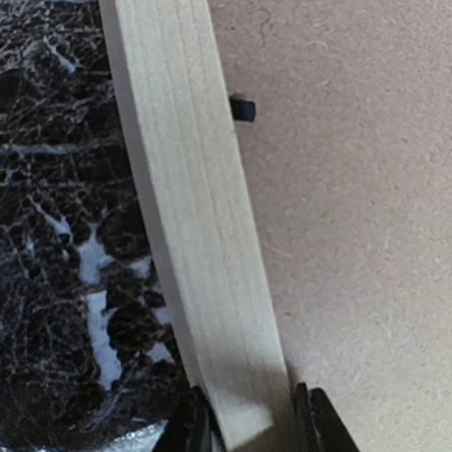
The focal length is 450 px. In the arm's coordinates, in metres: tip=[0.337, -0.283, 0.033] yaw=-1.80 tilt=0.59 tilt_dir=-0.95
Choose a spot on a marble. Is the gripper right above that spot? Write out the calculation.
Marble: at (8, 346)
Spot straight below the gripper: (253, 409)
Gap right in the image: about -0.055 m
Gap up in the image: about 0.014 m
Image right, in the arm's axes = (cos(yaw), sin(yaw)) = (cos(-1.80), sin(-1.80)) = (-0.227, -0.974)
Image up, in the arm's axes = (-sin(yaw), cos(yaw)) = (0.974, -0.227)
Move = gap right * image right + gap up * image up = -0.055 * (-0.227, -0.974) + 0.014 * (0.974, -0.227) = (0.026, 0.050) m
Target = tip + move = (0.337, -0.283) + (0.026, 0.050) = (0.363, -0.233) m
Distance to move = sqrt(0.026^2 + 0.050^2) = 0.056 m
Lined up (within 0.02 m)? 0.056 >= 0.02, so no
